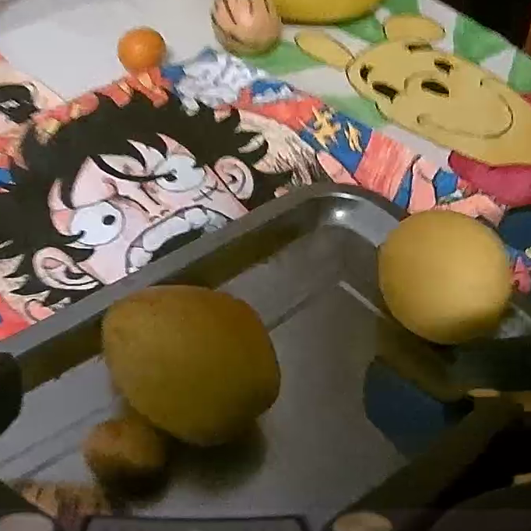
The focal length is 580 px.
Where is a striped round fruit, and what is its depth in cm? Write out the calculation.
Pixel: (247, 20)
Edge pixels: (213, 30), (278, 15)
Size in pixels = √((278 - 213)² + (30 - 15)²) = 67 px
Actual size ≈ 5.1 cm
Distance = focal length · actual size / size in pixels = 580 · 5.1 / 67 = 44.1 cm
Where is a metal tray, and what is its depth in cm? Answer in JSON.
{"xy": [313, 211], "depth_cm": 29.7}
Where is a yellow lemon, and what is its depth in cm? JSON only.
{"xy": [192, 363], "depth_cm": 18.7}
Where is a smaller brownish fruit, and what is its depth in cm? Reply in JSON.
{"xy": [126, 448], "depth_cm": 18.8}
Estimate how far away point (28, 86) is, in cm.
40.0
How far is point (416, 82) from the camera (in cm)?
42.4
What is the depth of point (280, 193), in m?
0.32
